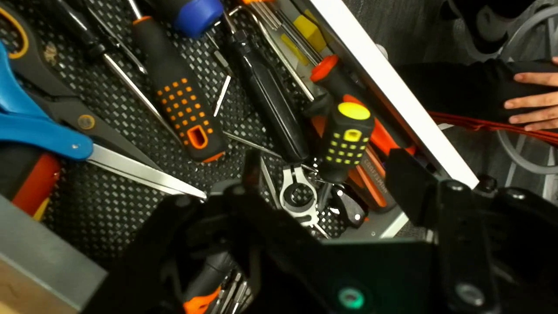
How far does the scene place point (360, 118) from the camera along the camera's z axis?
0.27 metres

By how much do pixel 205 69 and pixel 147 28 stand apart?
0.196 feet

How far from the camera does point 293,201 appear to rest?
1.113ft

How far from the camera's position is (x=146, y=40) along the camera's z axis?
261mm

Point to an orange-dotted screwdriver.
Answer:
(185, 104)

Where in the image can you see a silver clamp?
(298, 196)

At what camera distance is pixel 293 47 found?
0.30 metres

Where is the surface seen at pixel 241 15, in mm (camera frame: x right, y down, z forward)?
(-36, -132, 295)

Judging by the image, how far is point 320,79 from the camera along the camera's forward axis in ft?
0.95

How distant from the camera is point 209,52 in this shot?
0.983 ft

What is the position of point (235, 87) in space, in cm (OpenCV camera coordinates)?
(-4.4, -6.9, 30.9)

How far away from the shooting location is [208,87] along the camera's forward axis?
11.93 inches

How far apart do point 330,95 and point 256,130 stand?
0.08 m

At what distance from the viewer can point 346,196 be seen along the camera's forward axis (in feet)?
1.12
